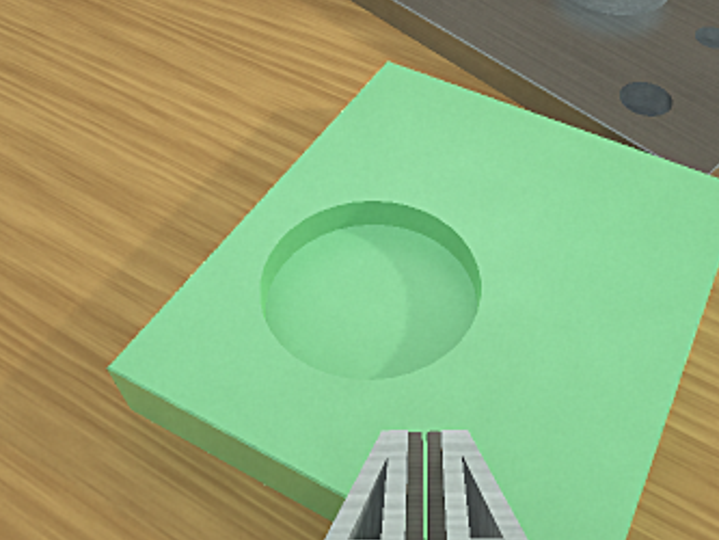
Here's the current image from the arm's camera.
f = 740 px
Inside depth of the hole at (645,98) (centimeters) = 1.0
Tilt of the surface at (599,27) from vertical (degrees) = 90
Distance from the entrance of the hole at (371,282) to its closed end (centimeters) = 1.0
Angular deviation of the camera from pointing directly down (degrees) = 38
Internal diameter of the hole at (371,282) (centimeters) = 5.4
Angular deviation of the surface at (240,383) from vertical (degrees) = 90
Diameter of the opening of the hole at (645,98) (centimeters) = 1.7
